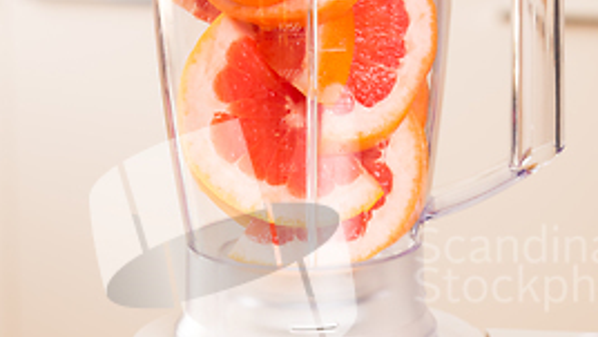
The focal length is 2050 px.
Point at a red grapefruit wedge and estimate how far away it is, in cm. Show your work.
Location: (257, 132)
Opposite edges: (188, 59), (342, 217)
Apparent size = sqrt((342 - 188)**2 + (217 - 59)**2) = 221 px
True size ~ 9.0 cm
Depth = focal length * true size / apparent size = 2050 * 9.0 / 221 = 83.5 cm
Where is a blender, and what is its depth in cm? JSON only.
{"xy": [320, 318], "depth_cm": 82.8}
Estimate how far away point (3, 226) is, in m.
1.90
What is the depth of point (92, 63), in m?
1.82
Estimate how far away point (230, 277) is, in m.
0.84
